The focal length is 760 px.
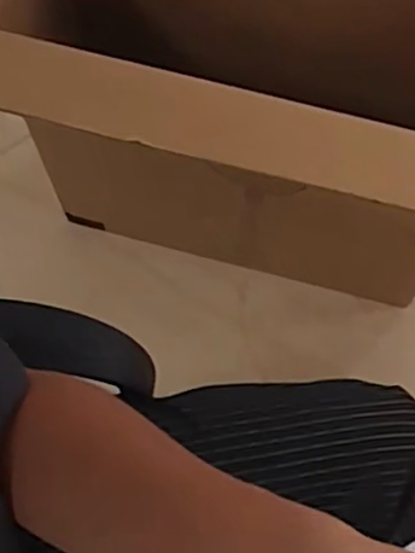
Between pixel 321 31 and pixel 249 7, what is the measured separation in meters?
0.099

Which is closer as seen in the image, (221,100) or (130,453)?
(130,453)

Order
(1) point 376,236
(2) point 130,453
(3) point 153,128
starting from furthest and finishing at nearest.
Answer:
(1) point 376,236, (3) point 153,128, (2) point 130,453

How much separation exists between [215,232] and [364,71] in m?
0.358

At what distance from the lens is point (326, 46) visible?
1000mm

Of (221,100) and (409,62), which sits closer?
(221,100)

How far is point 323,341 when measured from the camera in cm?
131.4

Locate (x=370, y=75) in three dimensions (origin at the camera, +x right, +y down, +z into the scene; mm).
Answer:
(218, -268, 1012)

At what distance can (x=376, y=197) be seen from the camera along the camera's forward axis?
0.784 meters

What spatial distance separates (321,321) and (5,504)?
0.964 meters

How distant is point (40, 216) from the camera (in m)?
1.343

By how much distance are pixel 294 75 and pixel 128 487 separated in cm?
79.2

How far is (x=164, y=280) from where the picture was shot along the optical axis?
1.343m

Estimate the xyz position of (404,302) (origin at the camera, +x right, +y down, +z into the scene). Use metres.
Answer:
(0.331, 0.044, 1.259)

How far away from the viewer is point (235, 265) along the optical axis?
1308mm

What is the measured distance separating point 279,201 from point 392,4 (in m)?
0.300

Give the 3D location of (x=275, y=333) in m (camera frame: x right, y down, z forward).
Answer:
(0.120, 0.101, 1.333)

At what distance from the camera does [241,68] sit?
104.8cm

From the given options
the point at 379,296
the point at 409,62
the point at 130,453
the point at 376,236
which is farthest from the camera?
the point at 379,296

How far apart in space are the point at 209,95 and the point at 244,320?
1.873ft

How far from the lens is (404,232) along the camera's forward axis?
1064 millimetres

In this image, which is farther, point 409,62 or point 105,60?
point 409,62

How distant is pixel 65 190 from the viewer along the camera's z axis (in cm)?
125.8
